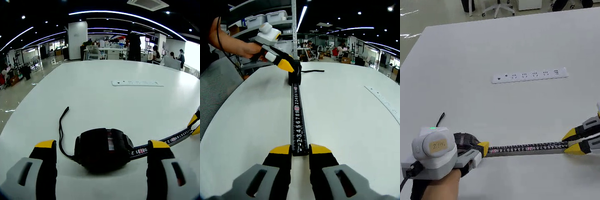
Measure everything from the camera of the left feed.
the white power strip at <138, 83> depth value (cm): 39
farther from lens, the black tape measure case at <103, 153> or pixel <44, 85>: pixel <44, 85>
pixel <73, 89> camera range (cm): 35
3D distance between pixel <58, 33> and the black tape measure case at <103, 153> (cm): 672
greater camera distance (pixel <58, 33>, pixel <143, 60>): pixel <58, 33>
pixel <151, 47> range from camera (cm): 277
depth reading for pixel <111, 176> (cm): 11
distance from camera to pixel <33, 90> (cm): 37
